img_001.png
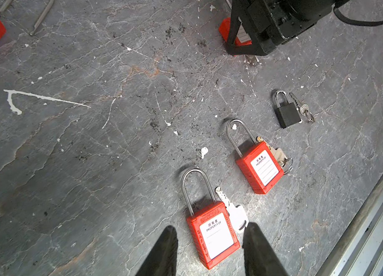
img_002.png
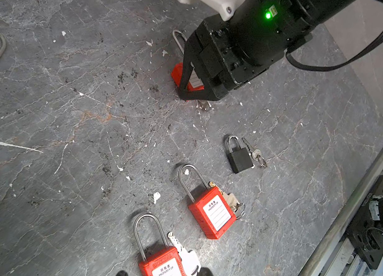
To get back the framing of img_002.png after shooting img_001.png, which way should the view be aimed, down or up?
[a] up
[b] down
[a] up
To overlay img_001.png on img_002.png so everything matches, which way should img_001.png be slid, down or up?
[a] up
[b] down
[b] down
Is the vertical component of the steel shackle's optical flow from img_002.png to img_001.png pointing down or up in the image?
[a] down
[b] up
[b] up
